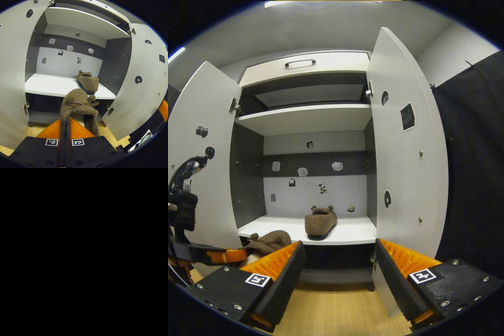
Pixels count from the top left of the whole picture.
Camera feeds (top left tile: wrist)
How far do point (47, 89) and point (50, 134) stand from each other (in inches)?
9.29

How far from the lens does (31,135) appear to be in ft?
0.827

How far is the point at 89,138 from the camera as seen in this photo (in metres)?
0.068

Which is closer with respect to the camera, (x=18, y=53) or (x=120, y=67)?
(x=18, y=53)

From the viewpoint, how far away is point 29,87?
9.76 inches

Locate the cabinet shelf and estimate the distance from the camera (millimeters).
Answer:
(51, 85), 331 millimeters

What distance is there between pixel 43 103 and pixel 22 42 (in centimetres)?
41.9

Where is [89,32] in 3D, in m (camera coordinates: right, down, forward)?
(0.080, -0.454, 0.459)

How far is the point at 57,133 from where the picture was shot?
78mm

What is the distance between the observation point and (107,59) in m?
0.559

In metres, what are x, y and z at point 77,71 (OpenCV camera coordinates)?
(-0.050, -0.111, 0.578)

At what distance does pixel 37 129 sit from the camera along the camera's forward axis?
31.7cm

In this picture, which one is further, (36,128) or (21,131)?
(36,128)

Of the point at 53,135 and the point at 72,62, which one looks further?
the point at 72,62

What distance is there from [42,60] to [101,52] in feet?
1.580

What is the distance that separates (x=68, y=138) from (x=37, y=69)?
534mm

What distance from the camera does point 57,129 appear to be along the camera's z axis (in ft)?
0.297

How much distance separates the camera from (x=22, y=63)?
6.39 inches
